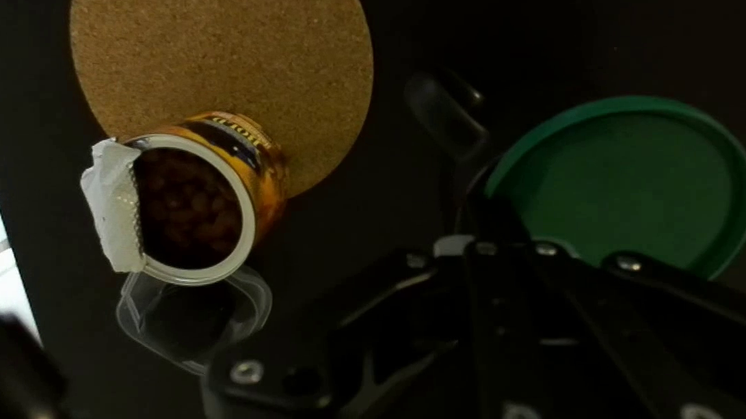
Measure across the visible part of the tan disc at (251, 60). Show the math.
Real size ≈ 18.3 cm
Opposite edges: (74, 60), (372, 60)
Apparent size = 372 - 74 = 298 px
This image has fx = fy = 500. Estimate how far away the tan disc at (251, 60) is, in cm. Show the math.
Distance = focal length · real size / apparent size = 500 · 18.3 / 298 = 30.7 cm
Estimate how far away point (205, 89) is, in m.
0.301
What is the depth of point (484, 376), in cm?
7.6
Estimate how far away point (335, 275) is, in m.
0.344
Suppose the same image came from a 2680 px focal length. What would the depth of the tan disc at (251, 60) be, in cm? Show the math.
Distance = focal length · real size / apparent size = 2680 · 18.3 / 298 = 164.6 cm
